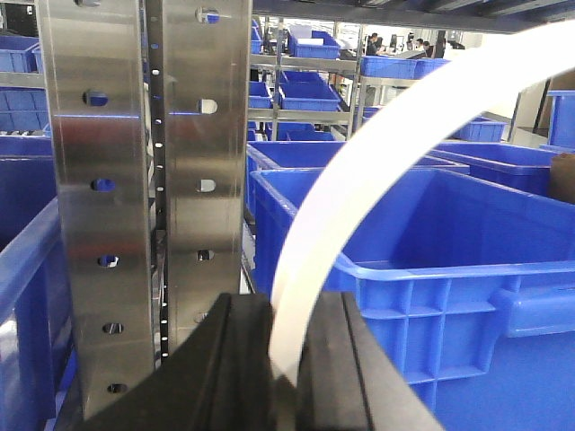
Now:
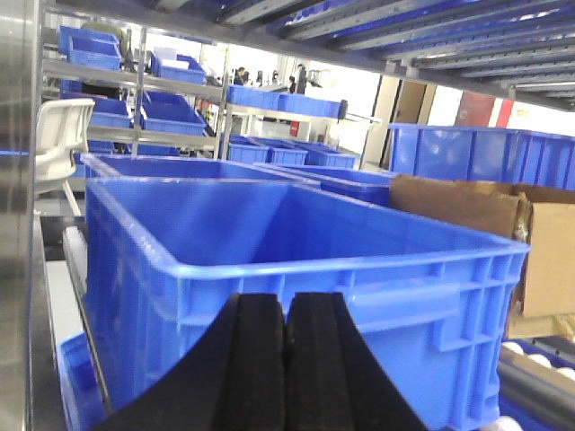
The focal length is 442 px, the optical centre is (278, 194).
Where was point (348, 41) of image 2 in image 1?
[500, 6]
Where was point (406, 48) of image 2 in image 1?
[571, 6]
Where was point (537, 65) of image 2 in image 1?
out of view
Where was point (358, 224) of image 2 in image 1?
[516, 215]
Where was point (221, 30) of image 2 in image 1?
[362, 12]
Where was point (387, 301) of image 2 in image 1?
[554, 305]
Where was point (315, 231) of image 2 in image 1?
[466, 218]
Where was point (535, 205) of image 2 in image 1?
out of view
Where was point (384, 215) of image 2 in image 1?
[547, 207]
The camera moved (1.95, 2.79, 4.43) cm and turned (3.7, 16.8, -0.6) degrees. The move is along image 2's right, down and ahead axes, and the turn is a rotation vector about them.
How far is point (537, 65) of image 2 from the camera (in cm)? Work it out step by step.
In image 1: out of view, so can't triangulate
Estimated depth ≈ 125.0 cm
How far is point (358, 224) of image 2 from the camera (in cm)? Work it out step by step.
In image 1: (516, 215)
Lens distortion: small
With the camera's turn undone = (516, 215) rotated by (-3.7, -16.8, 0.6) degrees = (368, 242)
Shift in y = 242 − 224 = 18 px
Pixels from centre = 242 − 194 = 48 px
Depth = (focal length × move down − pixels from centre × move ahead) ÷ shift = (442 × 2.79 − 48 × 4.43) ÷ 18 = (1233.18 − 212.64) ÷ 18 = 1020.54 ÷ 18 = 56.7 cm
